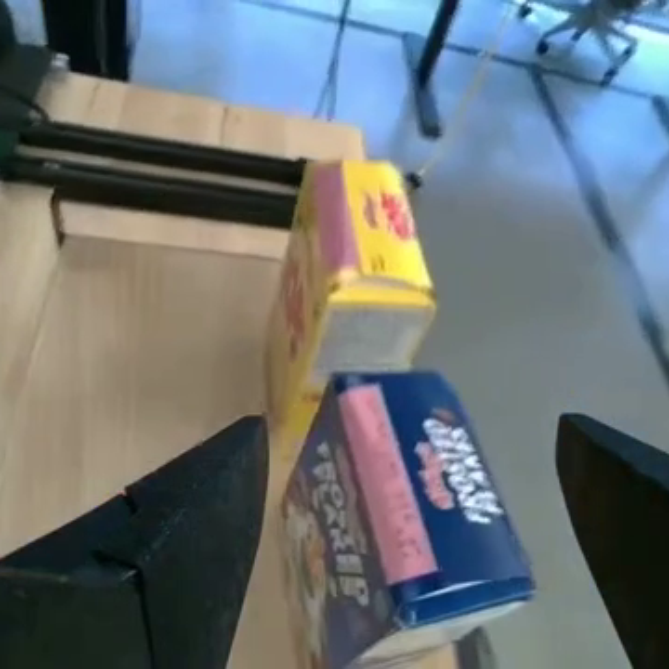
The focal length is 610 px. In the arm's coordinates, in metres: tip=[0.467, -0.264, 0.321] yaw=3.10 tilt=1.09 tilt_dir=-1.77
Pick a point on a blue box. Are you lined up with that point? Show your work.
Blue box: at (407, 564)
Going straight down, the gripper lands: below the image
Error right in the image ≈ 0.015 m
Error up in the image ≈ -0.004 m
Image right, in the arm's axes = (cos(yaw), sin(yaw)) = (cos(3.10), sin(3.10)) = (-0.999, 0.042)
Image up, in the arm's axes = (-sin(yaw), cos(yaw)) = (-0.042, -0.999)
Move = error right × image right + error up × image up = 0.015 × (-0.999, 0.042) + (-0.004) × (-0.042, -0.999) = (-0.015, 0.005) m
Goal = tip + move = (0.467, -0.264) + (-0.015, 0.005) = (0.452, -0.259) m
Distance to move = √((-0.015)² + 0.005²) = 0.016 m
Lined up (within 0.02 m)? 0.016 < 0.02, so yes
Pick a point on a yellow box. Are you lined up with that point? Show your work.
Yellow box: at (354, 307)
Going straight down, the gripper lands: below the image
Error right in the image ≈ 0.003 m
Error up in the image ≈ 0.083 m
Image right, in the arm's axes = (cos(yaw), sin(yaw)) = (cos(3.10), sin(3.10)) = (-0.999, 0.042)
Image up, in the arm's axes = (-sin(yaw), cos(yaw)) = (-0.042, -0.999)
Move = error right × image right + error up × image up = 0.003 × (-0.999, 0.042) + 0.083 × (-0.042, -0.999) = (-0.006, -0.083) m
Goal = tip + move = (0.467, -0.264) + (-0.006, -0.083) = (0.461, -0.347) m
Distance to move = √((-0.006)² + (-0.083)²) = 0.083 m
Lined up (within 0.02 m)? 0.083 ≥ 0.02, so no
